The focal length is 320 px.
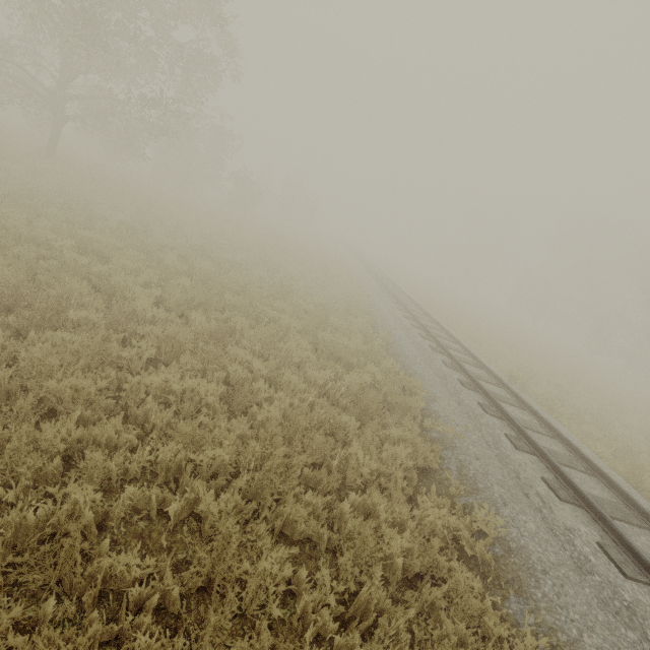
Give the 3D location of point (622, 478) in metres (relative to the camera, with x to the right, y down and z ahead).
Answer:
(7.24, 3.75, 7.92)

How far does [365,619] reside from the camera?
3.14 meters

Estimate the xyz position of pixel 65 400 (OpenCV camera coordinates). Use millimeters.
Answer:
(-3075, 897, 3852)

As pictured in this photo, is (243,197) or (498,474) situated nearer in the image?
(498,474)

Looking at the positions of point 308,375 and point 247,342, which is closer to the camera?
point 308,375

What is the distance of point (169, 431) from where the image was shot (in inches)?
146

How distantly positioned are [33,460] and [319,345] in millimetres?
6555

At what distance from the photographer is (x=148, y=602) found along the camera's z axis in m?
2.54

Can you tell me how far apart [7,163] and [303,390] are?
47.1 feet

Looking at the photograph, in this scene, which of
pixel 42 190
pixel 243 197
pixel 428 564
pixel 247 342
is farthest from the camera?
pixel 243 197

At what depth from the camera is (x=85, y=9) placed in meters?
12.4

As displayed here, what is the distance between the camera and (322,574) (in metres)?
3.14

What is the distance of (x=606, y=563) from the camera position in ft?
14.6

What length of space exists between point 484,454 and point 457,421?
945 mm

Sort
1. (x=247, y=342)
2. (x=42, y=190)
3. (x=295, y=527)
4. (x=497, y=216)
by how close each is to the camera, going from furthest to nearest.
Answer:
1. (x=497, y=216)
2. (x=42, y=190)
3. (x=247, y=342)
4. (x=295, y=527)

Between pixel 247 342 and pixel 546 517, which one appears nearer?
pixel 546 517

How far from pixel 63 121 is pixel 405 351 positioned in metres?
19.8

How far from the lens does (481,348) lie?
17047mm

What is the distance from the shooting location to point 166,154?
89.2 feet

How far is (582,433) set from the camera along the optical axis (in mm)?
11008

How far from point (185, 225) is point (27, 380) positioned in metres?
11.4
